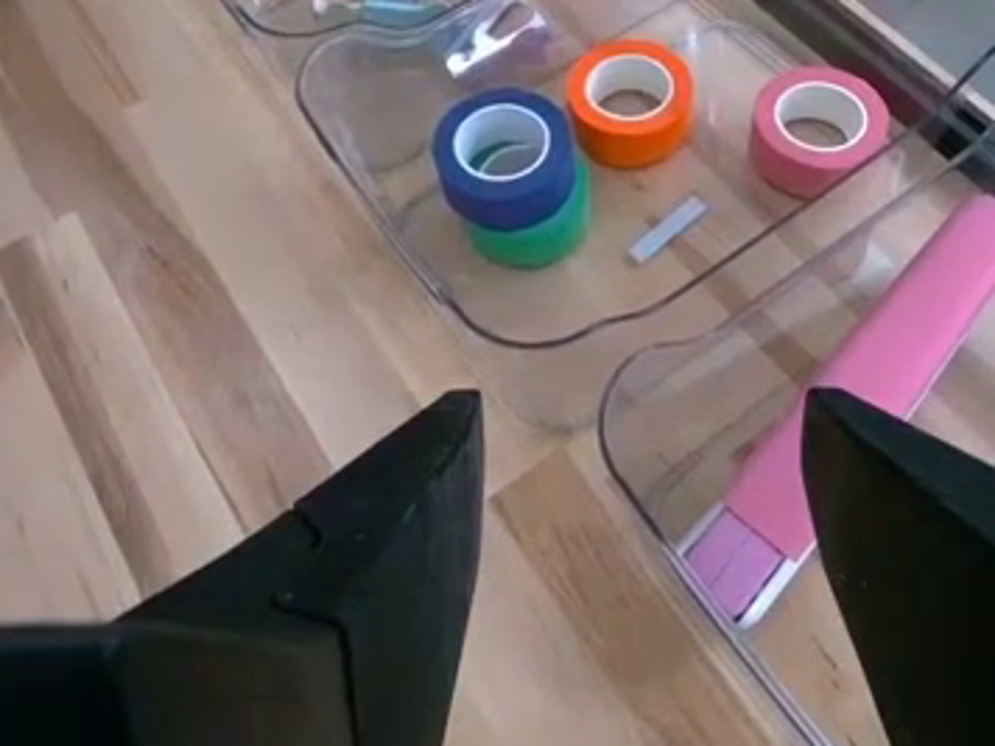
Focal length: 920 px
Name the object, the pink stapler or the blue roll at pixel <507, 146>, that is farther from the gripper's fingertips.
the blue roll
Compared with the green roll at pixel <526, 250>, is the pink stapler on the right or the left in the picture?
right
Is the pink stapler down or up from the green roll at pixel <526, 250>, going by the image?
down
